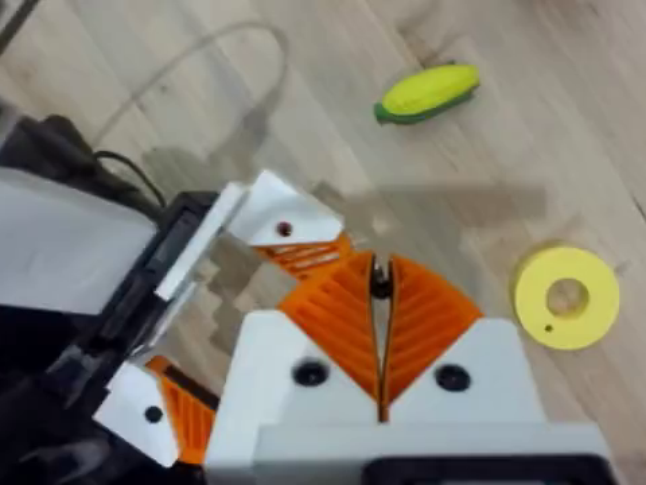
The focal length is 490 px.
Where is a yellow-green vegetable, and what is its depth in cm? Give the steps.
Pixel: (428, 92)
Opposite edges: (374, 114), (478, 73)
Size in pixels = √((478 − 374)² + (114 − 73)²) = 112 px
Actual size ≈ 9.1 cm
Distance = focal length × actual size ÷ size in pixels = 490 × 9.1 ÷ 112 = 39.8 cm
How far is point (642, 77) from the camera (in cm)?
42.0
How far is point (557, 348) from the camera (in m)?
0.428
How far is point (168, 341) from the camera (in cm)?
46.2
